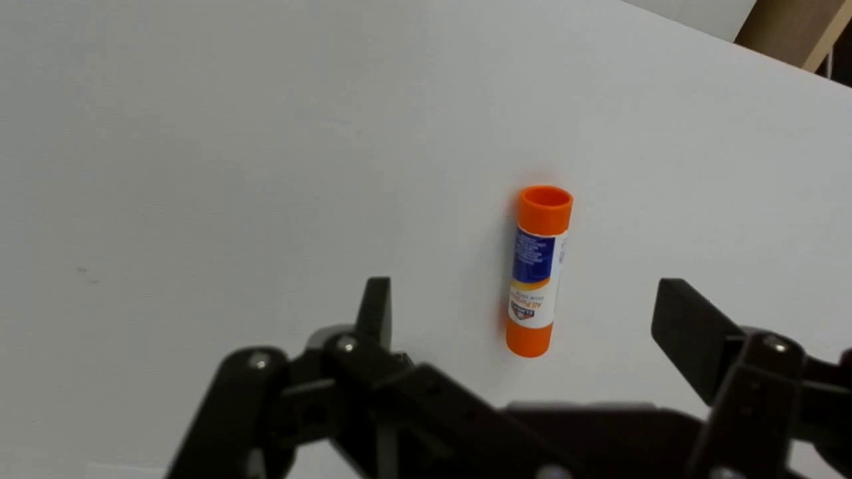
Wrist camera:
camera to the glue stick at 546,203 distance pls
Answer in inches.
approx. 10.3 in
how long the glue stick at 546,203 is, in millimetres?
approx. 102 mm
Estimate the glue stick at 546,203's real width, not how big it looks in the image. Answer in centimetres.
approx. 2.5 cm
